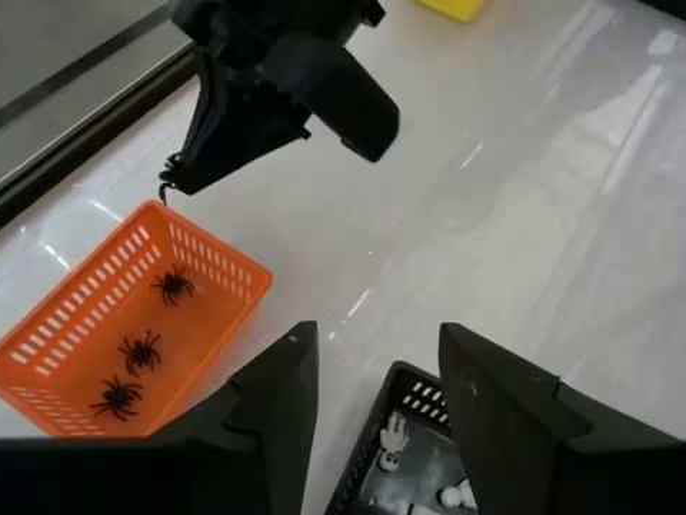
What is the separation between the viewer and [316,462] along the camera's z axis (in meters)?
0.311

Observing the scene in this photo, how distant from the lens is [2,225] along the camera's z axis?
0.370m

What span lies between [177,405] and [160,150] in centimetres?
24.6

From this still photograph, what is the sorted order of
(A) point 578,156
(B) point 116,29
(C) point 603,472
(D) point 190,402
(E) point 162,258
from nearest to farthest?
(C) point 603,472 < (D) point 190,402 < (E) point 162,258 < (A) point 578,156 < (B) point 116,29

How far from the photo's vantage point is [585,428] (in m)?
0.060

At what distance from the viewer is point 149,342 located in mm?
335

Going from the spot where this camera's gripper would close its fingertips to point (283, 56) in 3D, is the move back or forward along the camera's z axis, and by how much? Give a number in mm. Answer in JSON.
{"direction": "forward", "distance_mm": 79}

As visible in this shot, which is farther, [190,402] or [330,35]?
[190,402]

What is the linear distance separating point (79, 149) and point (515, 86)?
43.7cm

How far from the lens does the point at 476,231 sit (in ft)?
1.342

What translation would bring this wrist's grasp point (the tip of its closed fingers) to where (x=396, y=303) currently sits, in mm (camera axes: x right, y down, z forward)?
(34, 17, 261)

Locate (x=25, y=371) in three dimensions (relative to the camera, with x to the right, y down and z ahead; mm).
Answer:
(-206, 74, 294)

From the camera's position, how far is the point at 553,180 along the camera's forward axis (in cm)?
44.3

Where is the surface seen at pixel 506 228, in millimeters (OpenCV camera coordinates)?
(146, -26, 413)

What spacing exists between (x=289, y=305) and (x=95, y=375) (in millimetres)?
146

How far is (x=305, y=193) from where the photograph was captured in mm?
412

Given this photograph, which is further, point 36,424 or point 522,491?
point 36,424

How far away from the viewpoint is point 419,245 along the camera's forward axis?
0.397m

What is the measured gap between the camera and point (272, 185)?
0.413 m

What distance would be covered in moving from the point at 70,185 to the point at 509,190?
15.46 inches

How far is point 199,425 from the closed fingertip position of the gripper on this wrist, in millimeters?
57

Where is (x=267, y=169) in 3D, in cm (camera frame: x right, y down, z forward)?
(-6.8, -8.0, 42.1)

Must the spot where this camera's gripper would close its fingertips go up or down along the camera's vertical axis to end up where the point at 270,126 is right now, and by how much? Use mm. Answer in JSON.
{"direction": "up", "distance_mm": 92}

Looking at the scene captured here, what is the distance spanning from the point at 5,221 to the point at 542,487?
1.433 feet

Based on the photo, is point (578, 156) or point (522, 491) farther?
point (578, 156)

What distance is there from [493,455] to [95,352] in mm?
324

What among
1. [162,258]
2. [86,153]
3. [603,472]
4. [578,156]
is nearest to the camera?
[603,472]
